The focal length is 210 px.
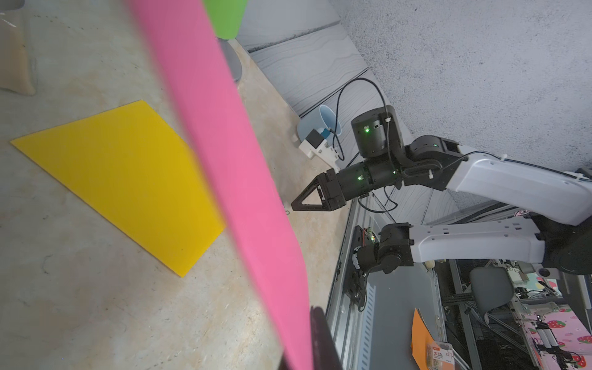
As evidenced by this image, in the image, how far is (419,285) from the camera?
75.7cm

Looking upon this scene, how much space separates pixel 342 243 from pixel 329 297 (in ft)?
0.448

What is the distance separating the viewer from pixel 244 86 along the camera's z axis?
1.587ft

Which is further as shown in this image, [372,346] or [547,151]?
[547,151]

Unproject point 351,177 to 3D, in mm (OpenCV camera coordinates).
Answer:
(84, -30, 362)

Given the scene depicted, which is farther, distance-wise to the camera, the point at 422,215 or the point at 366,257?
the point at 422,215

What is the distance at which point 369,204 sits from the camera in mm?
707

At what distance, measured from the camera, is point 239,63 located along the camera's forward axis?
0.465 m

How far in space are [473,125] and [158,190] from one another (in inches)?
28.78

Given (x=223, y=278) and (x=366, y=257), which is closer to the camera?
(x=223, y=278)

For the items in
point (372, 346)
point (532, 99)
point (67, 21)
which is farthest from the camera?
point (532, 99)

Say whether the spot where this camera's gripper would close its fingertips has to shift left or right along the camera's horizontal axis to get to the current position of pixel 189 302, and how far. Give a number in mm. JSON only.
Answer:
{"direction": "left", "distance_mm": 141}

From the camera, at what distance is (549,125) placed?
509mm

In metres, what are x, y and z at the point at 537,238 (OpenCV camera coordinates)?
(0.377, 0.063, 0.331)

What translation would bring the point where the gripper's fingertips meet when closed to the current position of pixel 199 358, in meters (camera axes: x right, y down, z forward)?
(-0.122, 0.127, 0.146)

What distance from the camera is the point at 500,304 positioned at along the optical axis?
4.821 feet

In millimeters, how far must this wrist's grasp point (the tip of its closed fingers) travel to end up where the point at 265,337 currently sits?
258

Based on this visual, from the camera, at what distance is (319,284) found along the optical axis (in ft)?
1.374

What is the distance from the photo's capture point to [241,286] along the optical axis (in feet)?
1.009

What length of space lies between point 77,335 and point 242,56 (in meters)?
0.560

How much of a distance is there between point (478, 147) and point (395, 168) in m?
0.426

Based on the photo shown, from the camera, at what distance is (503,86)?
493 millimetres

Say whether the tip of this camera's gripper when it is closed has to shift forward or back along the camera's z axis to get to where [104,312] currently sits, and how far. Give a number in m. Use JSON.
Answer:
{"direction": "forward", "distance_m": 0.108}

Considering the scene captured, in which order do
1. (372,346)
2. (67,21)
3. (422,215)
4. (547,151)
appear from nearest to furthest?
1. (67,21)
2. (372,346)
3. (547,151)
4. (422,215)

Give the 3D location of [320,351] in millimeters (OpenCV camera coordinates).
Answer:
(5, 47, 67)

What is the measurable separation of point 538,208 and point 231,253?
466mm

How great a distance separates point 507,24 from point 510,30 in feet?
0.041
